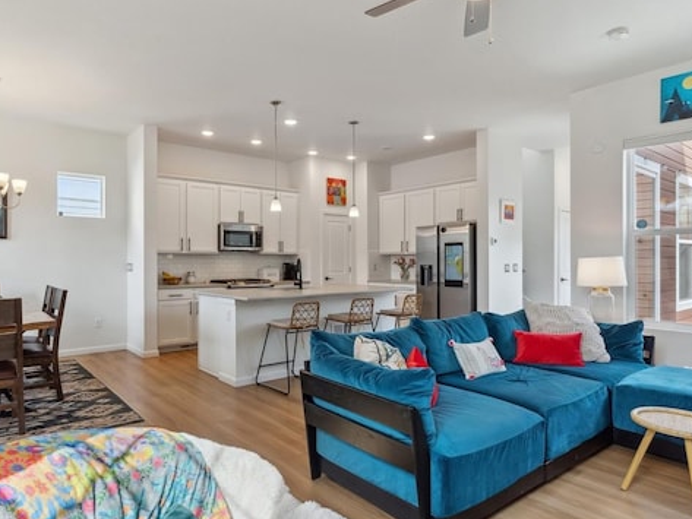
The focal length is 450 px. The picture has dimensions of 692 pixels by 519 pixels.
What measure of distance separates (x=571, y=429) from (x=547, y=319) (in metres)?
1.32

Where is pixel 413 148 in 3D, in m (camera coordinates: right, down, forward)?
(1.02, -1.74, 7.24)

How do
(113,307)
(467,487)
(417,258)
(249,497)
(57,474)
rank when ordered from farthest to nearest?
(417,258) → (113,307) → (467,487) → (249,497) → (57,474)

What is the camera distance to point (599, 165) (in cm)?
483

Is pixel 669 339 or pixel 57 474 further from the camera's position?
pixel 669 339

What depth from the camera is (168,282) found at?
627cm

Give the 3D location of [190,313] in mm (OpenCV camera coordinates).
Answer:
(-2199, 764, 6220)

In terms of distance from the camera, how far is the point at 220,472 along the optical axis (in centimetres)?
152

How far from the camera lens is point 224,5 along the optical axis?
3.01 metres

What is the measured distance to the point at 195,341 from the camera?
6.23m

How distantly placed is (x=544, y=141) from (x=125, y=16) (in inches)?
236

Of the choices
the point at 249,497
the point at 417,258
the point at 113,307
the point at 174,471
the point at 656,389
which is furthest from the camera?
the point at 417,258

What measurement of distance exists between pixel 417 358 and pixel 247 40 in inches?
107

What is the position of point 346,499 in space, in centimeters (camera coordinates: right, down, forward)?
(-1, 128, 242)

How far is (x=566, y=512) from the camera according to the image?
241cm

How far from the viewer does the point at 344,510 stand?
7.56 ft

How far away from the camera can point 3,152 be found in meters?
5.07

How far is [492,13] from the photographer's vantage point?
3.30 meters

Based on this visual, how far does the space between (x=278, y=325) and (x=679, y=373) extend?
10.3ft

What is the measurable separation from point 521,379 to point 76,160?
5680 millimetres

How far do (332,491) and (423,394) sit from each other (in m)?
0.88

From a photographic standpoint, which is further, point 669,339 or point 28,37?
point 669,339
